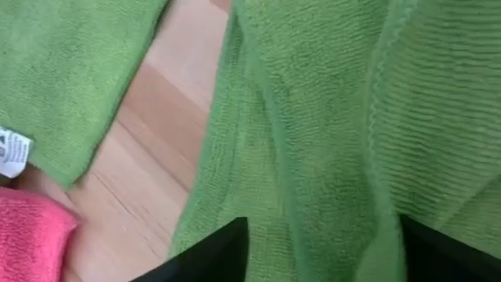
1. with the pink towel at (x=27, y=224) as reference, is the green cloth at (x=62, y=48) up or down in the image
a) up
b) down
a
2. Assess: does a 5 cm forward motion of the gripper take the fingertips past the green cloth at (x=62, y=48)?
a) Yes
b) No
b
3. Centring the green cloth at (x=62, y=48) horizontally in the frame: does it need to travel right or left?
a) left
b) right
b
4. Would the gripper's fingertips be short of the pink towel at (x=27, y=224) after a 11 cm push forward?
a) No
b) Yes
a
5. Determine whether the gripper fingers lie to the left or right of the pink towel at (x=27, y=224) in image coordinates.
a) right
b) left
a
